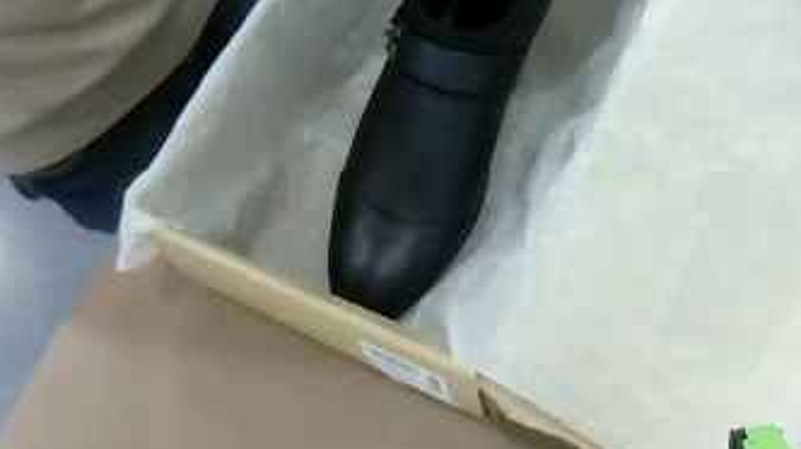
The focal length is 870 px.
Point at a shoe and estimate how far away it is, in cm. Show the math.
Location: (423, 148)
Endpoints: (380, 81), (501, 121)
Apparent size = √((501 - 380)² + (121 - 81)²) = 127 px
Actual size ≈ 7.0 cm
Distance = focal length × actual size / apparent size = 870 × 7.0 / 127 = 48.0 cm
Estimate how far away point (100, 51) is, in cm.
58.7
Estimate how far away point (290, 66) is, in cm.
51.2
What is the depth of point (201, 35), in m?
0.699
